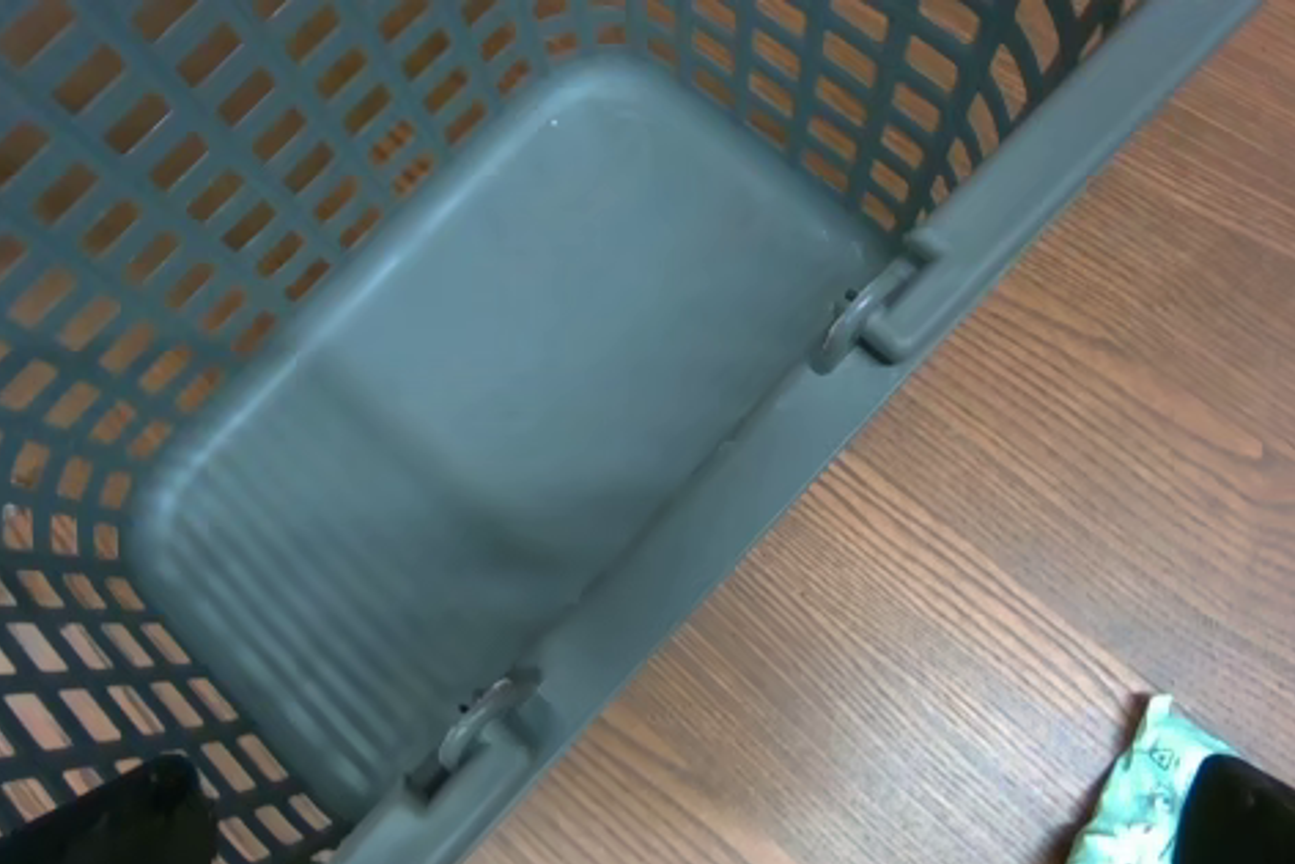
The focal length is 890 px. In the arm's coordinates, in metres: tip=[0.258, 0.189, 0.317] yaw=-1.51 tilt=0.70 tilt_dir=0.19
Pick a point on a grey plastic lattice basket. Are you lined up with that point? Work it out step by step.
Grey plastic lattice basket: pixel (322, 360)
Where the gripper would land, going straight down: (721, 736)
Offset right in the picture ≈ -0.198 m
Offset up in the picture ≈ 0.179 m
Picture right, in the arm's axes = (cos(yaw), sin(yaw)) = (cos(-1.51), sin(-1.51)) = (0.061, -0.998)
Picture up, in the arm's axes = (-sin(yaw), cos(yaw)) = (0.998, 0.061)
Move = offset right × picture right + offset up × picture up = -0.198 × (0.061, -0.998) + 0.179 × (0.998, 0.061) = (0.167, 0.209) m
Goal = tip + move = (0.258, 0.189) + (0.167, 0.209) = (0.425, 0.398) m
Distance to move = √(0.167² + 0.209²) = 0.268 m
Lined up (within 0.02 m)? 0.268 ≥ 0.02, so no
